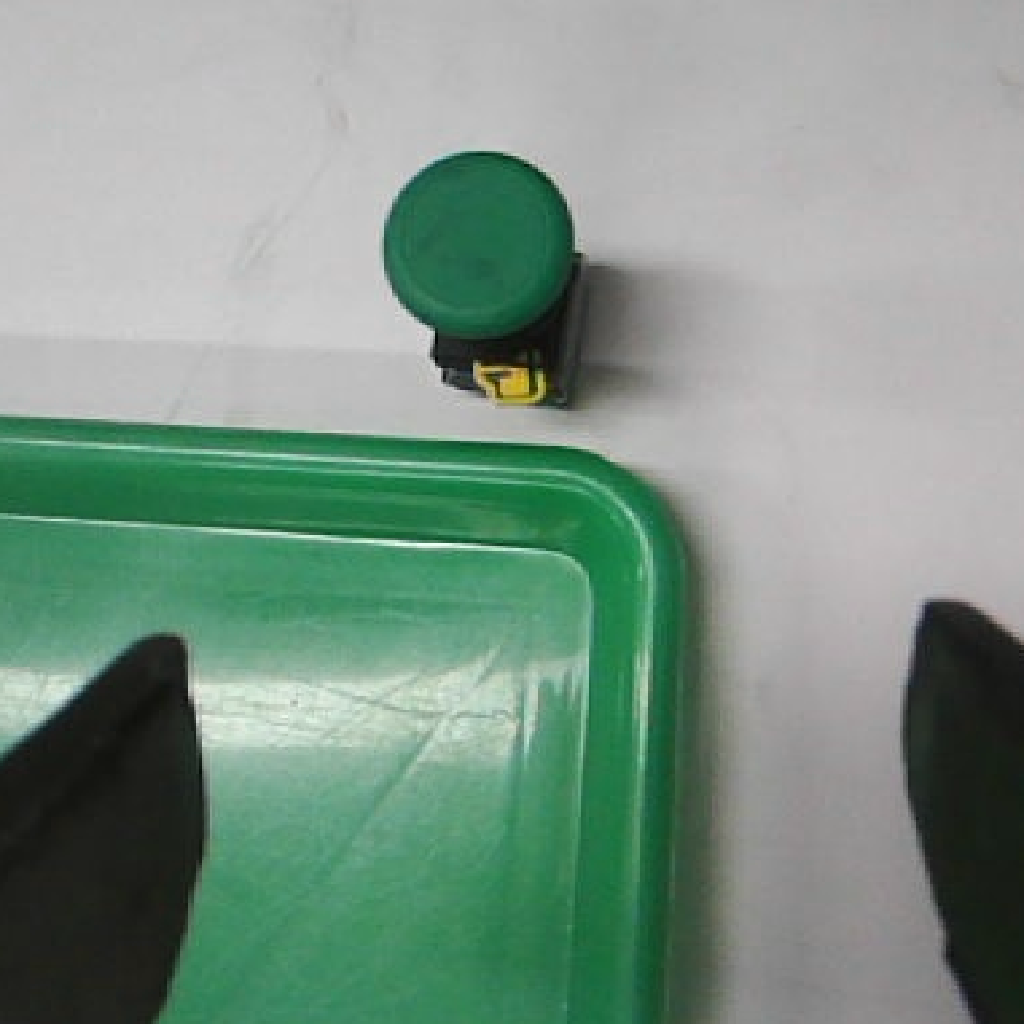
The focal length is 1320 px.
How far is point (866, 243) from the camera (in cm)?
33.2
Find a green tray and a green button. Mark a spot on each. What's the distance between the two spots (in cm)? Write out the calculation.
Green tray: at (428, 630), depth ≈ 31.8 cm
Green button: at (477, 232), depth ≈ 26.1 cm
Gap in the image plane ≈ 9.1 cm
Depth gap = 31.8 − 26.1 = 5.7 cm
Distance = √(gap in the image plane² + depth gap²) = √(9.1² + 5.7²) = 10.7 cm
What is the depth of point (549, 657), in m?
0.313
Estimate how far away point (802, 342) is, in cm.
32.7
